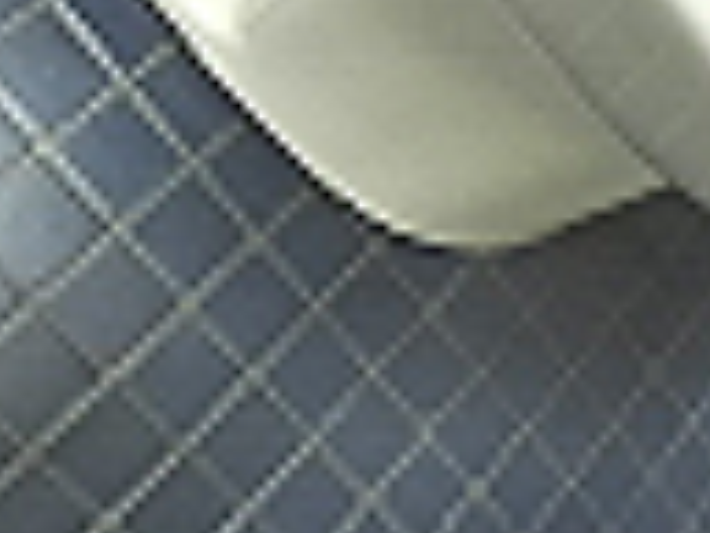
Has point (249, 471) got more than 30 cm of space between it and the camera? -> Yep.
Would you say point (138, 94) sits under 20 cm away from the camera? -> Nope.
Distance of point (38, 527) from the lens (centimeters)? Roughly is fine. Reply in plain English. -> From where the picture was taken, point (38, 527) is about 51 cm away.
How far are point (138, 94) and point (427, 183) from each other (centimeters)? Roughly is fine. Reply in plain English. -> The distance separating point (138, 94) and point (427, 183) is roughly 17 cm.
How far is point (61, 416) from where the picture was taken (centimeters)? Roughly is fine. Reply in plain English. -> The camera is separated from point (61, 416) by 52 cm.
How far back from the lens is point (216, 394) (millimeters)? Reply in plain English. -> The camera is separated from point (216, 394) by 548 mm.
